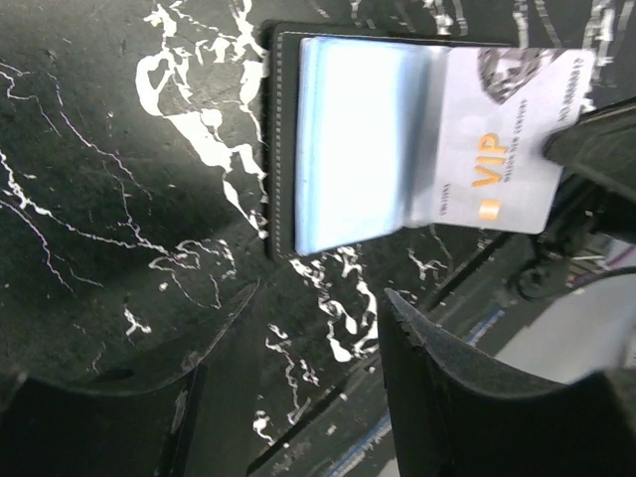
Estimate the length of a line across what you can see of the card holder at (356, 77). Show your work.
Real size ≈ 9.9 cm
Opposite edges: (372, 238), (383, 33)
Apparent size = √((383 - 372)² + (238 - 33)²) = 205 px
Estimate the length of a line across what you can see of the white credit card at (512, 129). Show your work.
Real size ≈ 7.6 cm
Opposite edges: (500, 230), (522, 50)
Apparent size = √((522 - 500)² + (230 - 50)²) = 181 px
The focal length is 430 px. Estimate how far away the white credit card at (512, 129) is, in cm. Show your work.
Depth = focal length × real size / apparent size = 430 × 7.6 / 181 = 18.1 cm
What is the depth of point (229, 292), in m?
0.204
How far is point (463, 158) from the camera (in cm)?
18.8
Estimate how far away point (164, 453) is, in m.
0.060
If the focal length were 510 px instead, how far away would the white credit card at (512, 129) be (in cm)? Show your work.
Depth = focal length × real size / apparent size = 510 × 7.6 / 181 = 21.4 cm
